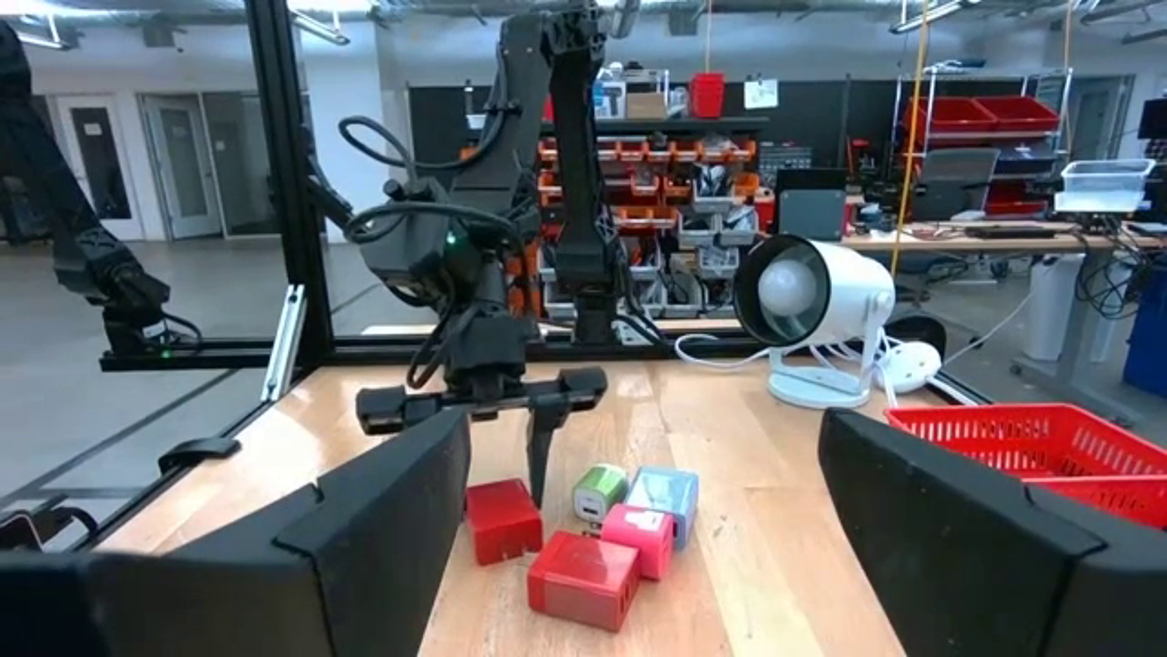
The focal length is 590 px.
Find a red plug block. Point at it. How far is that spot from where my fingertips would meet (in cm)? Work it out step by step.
Where the fingertips would meet: pixel (644, 429), depth ≈ 10.9 cm
Red plug block: pixel (504, 521), depth ≈ 37.6 cm
Ahead = object depth - fingertip depth = 37.6 - 10.9 = 26.7 cm
Right of the fingertips ≈ -6.4 cm
Down from the fingertips ≈ 10.4 cm
Total distance = sqrt(ahead^2 + right^2 + down^2) = sqrt(26.7^2 + (-6.4)^2 + 10.4^2) = 29.4 cm
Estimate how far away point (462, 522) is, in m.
0.41
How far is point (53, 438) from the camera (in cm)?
238.5
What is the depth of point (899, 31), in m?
4.26
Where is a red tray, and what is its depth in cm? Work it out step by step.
Location: (1018, 112)
Edge pixels: (991, 114), (1056, 114)
Apparent span = 1056 - 991 = 65 px
True span ≈ 40.4 cm
Depth = focal length * true span / apparent span = 590 * 40.4 / 65 = 366.7 cm
